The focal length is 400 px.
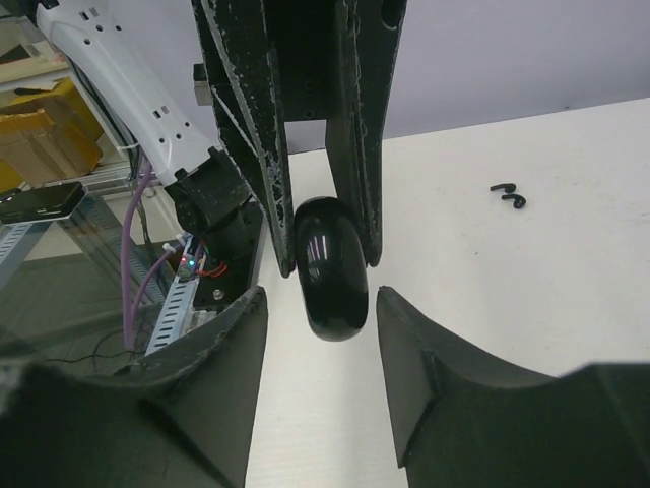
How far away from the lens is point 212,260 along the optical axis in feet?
1.747

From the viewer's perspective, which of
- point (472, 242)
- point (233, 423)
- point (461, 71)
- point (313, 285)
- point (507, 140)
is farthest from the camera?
point (461, 71)

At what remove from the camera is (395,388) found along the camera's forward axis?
0.371ft

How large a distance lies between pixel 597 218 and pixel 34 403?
567 mm

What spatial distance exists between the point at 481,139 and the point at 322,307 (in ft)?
1.988

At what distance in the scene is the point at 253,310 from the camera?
11.8cm

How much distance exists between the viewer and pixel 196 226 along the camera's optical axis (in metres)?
0.460

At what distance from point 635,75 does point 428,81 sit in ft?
1.174

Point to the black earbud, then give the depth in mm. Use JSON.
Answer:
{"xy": [331, 269], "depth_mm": 114}

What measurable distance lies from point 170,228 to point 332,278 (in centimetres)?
72.2

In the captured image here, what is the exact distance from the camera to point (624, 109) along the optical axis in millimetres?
619

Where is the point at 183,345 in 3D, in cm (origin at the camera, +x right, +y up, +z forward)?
(-3.3, -2.2, 9.0)

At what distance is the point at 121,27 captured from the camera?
0.398 metres

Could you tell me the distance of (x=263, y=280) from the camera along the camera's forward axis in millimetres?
506

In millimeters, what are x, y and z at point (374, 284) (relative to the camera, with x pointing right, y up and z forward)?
(56, -44, 468)

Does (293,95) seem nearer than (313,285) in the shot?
No

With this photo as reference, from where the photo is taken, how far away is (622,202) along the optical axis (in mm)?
484

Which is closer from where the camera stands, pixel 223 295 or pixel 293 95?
pixel 293 95
